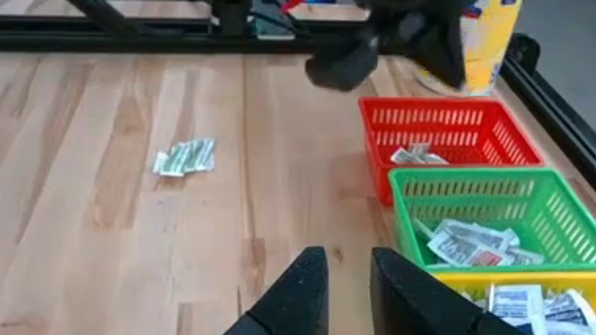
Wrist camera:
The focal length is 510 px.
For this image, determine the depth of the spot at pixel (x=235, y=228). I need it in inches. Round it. 17 inches.
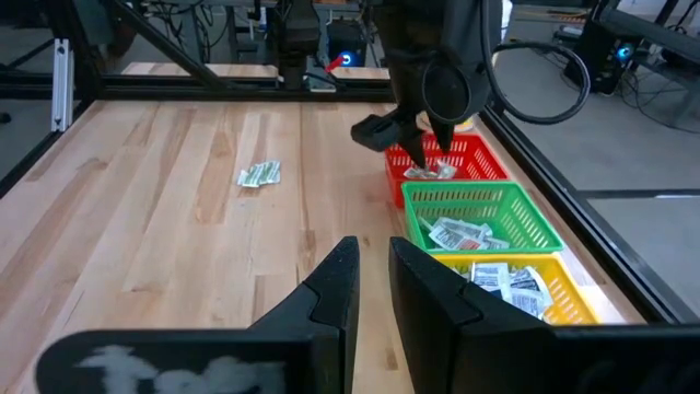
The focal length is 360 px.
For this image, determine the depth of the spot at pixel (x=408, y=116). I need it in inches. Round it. 15 inches.
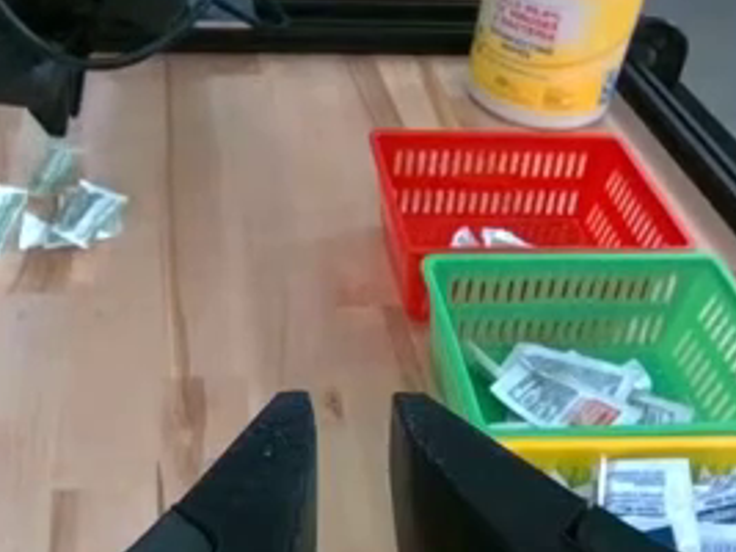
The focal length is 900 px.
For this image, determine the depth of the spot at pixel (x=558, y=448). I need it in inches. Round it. 14 inches.
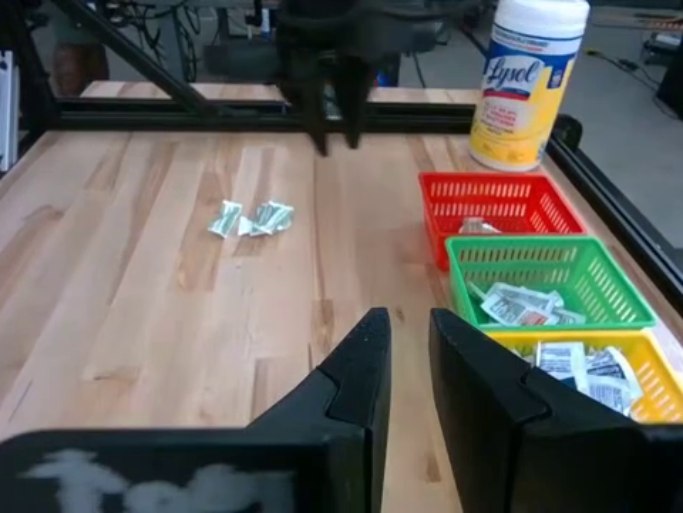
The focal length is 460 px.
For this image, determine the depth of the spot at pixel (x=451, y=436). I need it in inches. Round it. 3 inches.
